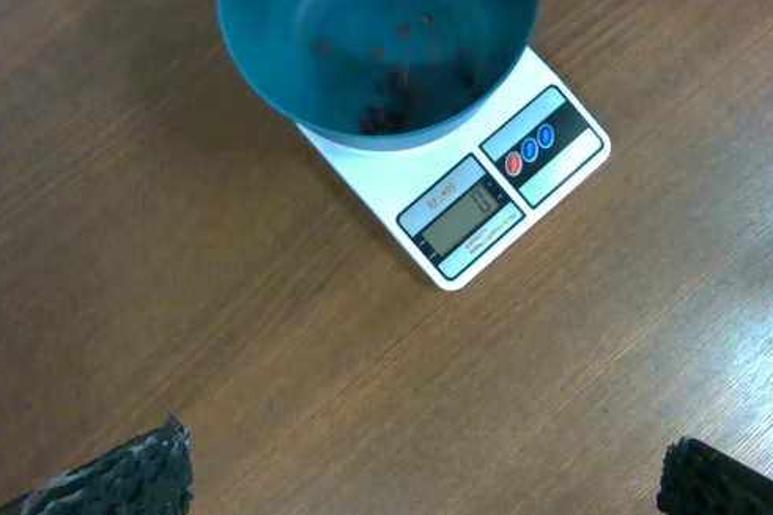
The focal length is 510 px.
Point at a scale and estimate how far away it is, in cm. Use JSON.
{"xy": [457, 192], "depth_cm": 33.5}
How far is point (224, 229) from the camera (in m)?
0.355
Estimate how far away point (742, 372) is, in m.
0.340
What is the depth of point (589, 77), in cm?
36.5
